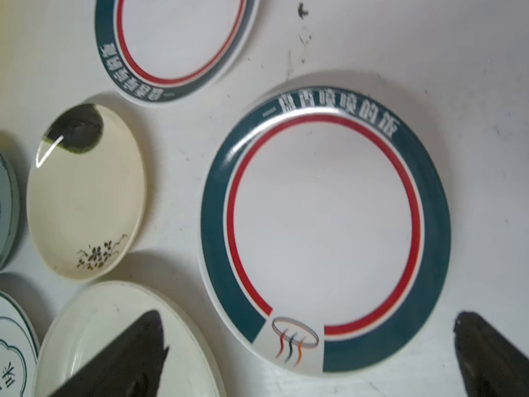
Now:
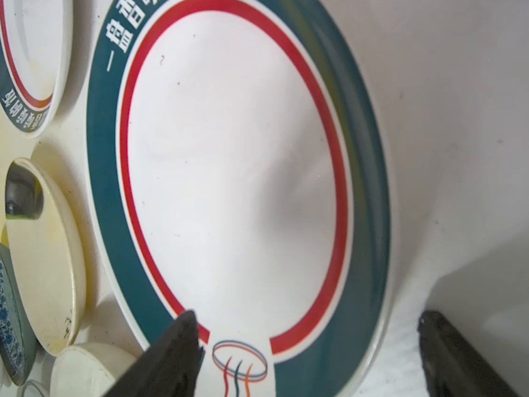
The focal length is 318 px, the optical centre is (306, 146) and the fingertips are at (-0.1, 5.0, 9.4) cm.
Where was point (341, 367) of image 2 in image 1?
[375, 351]
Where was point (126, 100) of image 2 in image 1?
[266, 136]
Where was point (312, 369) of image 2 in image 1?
[355, 348]
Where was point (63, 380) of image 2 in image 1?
[95, 303]
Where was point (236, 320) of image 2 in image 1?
[298, 306]
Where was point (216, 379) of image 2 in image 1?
[273, 339]
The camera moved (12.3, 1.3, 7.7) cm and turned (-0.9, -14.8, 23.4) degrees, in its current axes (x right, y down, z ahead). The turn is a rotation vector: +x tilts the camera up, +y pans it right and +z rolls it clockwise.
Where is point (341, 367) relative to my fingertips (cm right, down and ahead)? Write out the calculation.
Same point in image 1: (375, 351)
Lens distortion: small
Corrected for the turn = (375, 351) rotated by (0.9, 14.8, -23.4) degrees = (553, 303)
Shift in x = 553 − 341 = 212 px
Pixels from centre = 553 − 306 = 247 px
Depth = (focal length × move right − pixels from centre × move ahead) ÷ shift = (318 × 12.3 − 247 × 7.7) ÷ 212 = (3911.4 − 1901.9) ÷ 212 = 2009.5 ÷ 212 = 9.5 cm
Right of the camera ≈ 1.0 cm
Down from the camera ≈ 6.2 cm
From the fingertips = (right, down, depth) − fingertips = (1.0, 6.2, 9.5) − (-0.1, 5.0, 9.4) = (1.1, 1.2, 0.1) cm
Would the fingertips close on that exact spot? maybe
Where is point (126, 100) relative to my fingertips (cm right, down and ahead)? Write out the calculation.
Same point in image 1: (266, 136)
Lens distortion: small
Corrected for the turn = (266, 136) rotated by (0.9, 14.8, -23.4) degrees = (345, 131)
Shift in x = 345 − 126 = 219 px
Pixels from centre = 345 − 306 = 39 px
Depth = (focal length × move right − pixels from centre × move ahead) ÷ shift = (318 × 12.3 − 39 × 7.7) ÷ 219 = (3911.4 − 300.3) ÷ 219 = 3611.1 ÷ 219 = 16.5 cm
Right of the camera ≈ -9.4 cm
Down from the camera ≈ -2.2 cm
From the fingertips = (right, down, depth) − fingertips = (-9.4, -2.2, 16.5) − (-0.1, 5.0, 9.4) = (-9.3, -7.2, 7.1) cm
Would the fingertips close on that exact spot? no
